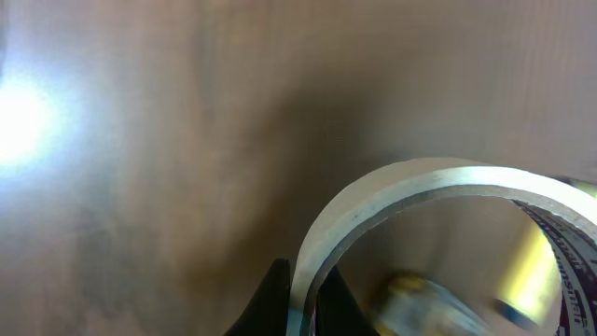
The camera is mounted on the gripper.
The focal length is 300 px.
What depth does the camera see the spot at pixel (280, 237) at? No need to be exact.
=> It's about 14 cm away.
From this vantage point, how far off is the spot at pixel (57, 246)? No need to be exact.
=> Looks like 11 cm.
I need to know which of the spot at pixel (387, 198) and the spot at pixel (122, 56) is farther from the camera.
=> the spot at pixel (122, 56)
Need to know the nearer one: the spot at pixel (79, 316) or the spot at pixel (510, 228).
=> The spot at pixel (79, 316), it seems.
